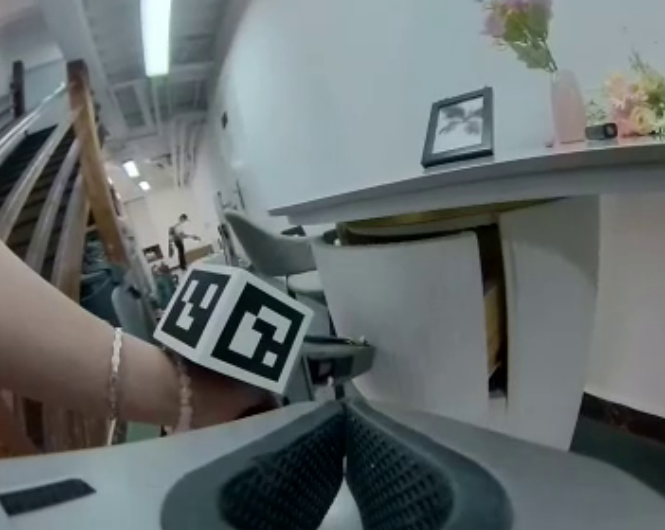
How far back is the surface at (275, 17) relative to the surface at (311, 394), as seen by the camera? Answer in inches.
Around 43.9 inches deeper.
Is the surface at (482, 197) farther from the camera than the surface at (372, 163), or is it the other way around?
My answer is the surface at (372, 163).
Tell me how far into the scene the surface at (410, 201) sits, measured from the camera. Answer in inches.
Roughly 7.8 inches.
